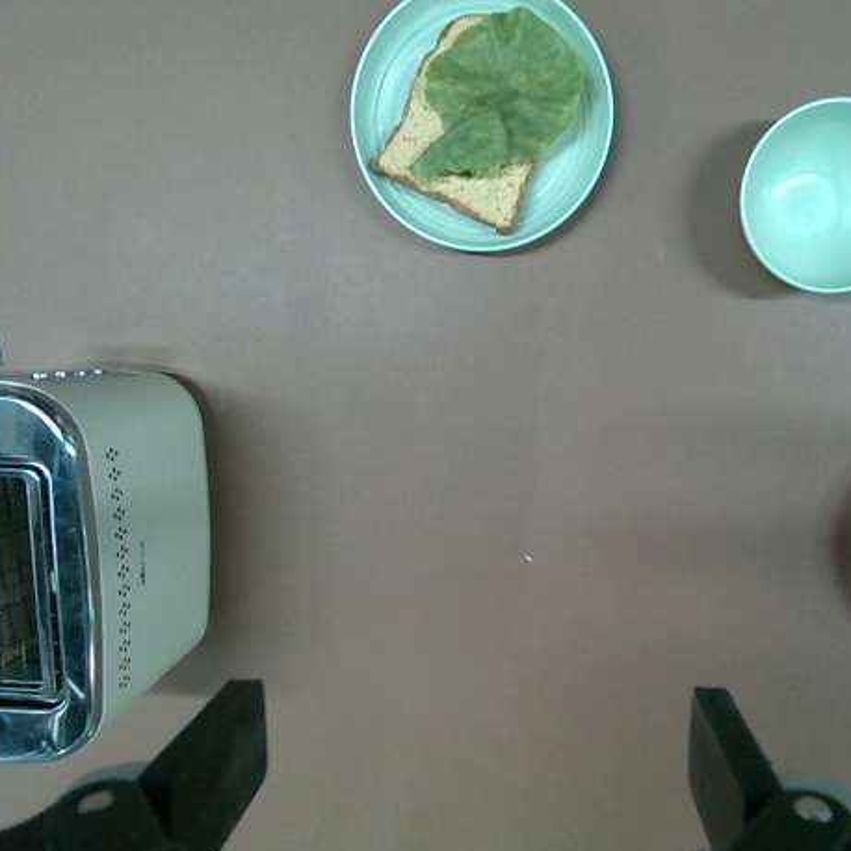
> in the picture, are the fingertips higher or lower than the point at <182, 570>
In the picture, the fingertips appear lower than the point at <182, 570>.
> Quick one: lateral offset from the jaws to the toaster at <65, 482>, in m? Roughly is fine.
To be in line with the toaster at <65, 482>, the fingertips should slide 0.27m left.
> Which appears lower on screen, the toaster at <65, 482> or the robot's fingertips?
In the shot, the robot's fingertips appear lower than the toaster at <65, 482>.
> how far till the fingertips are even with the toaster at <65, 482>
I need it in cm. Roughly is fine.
Measured along the approach axis, the fingertips are short of the toaster at <65, 482> by 27cm.
